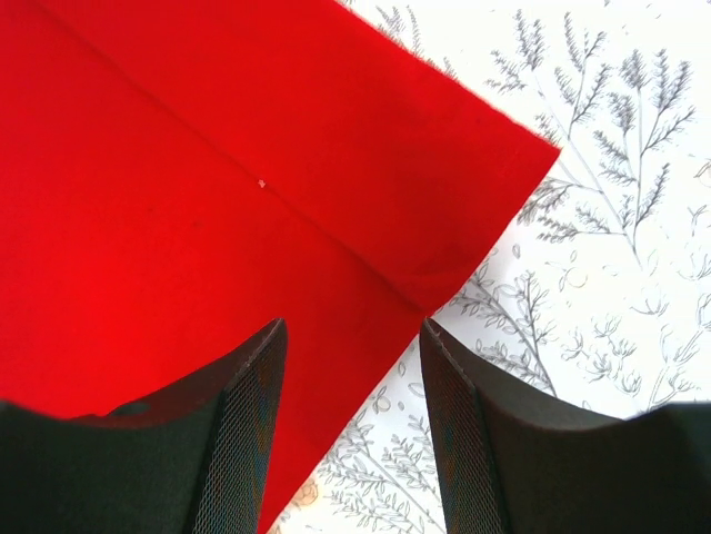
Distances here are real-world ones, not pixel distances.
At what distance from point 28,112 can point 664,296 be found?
0.317m

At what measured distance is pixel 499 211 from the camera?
186 mm

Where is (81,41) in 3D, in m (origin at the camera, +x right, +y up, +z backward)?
(-0.134, 0.112, -0.211)

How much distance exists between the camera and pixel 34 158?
0.741ft

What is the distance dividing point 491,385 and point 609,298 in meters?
0.129

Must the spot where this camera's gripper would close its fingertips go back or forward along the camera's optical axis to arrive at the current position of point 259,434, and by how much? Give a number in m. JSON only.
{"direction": "back", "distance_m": 0.043}

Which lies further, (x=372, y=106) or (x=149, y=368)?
(x=149, y=368)

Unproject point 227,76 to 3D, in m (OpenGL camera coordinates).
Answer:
(-0.059, 0.090, -0.199)

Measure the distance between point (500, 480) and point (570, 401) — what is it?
0.498ft

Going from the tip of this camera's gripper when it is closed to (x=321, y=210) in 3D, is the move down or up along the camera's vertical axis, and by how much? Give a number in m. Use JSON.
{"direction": "up", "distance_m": 0.047}

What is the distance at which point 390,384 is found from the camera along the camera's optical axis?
20.8cm

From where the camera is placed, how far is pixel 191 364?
0.222 m

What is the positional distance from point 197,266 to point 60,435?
0.596ft

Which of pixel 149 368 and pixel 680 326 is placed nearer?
pixel 680 326

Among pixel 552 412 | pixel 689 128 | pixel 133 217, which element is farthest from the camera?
pixel 133 217

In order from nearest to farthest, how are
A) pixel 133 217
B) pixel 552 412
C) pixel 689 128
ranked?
pixel 552 412 < pixel 689 128 < pixel 133 217

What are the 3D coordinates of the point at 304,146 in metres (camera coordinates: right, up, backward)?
(-0.023, 0.056, -0.196)

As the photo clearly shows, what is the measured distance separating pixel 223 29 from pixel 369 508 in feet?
0.781

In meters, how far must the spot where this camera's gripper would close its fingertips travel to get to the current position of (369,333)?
0.054

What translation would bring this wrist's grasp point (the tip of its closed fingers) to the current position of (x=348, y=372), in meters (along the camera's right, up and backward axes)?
(-0.002, -0.028, -0.056)

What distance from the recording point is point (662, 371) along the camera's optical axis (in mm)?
186

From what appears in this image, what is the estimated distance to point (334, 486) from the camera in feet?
0.714

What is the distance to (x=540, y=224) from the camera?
18.9cm

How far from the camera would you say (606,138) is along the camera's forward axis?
18.1cm

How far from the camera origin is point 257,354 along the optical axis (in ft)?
0.351

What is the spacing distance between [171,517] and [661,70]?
22.1 cm

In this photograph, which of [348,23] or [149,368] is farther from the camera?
[149,368]
